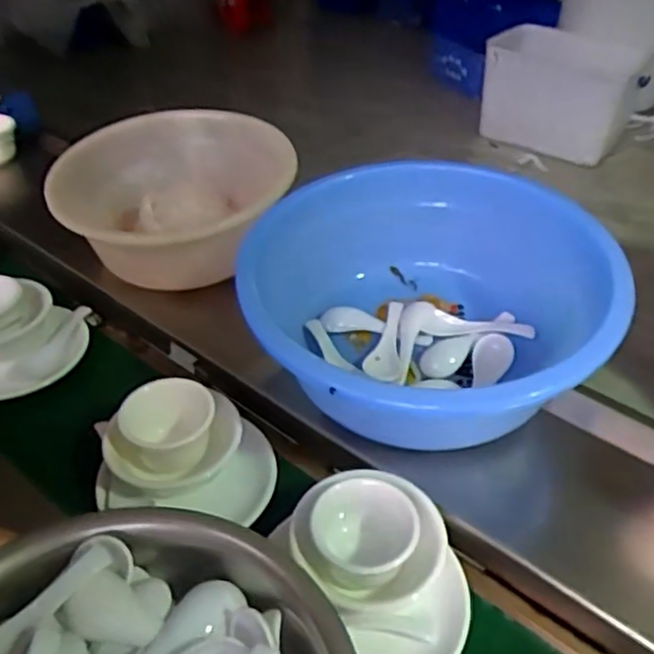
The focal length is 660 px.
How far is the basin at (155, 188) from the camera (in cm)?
77.2
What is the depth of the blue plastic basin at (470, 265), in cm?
60.6
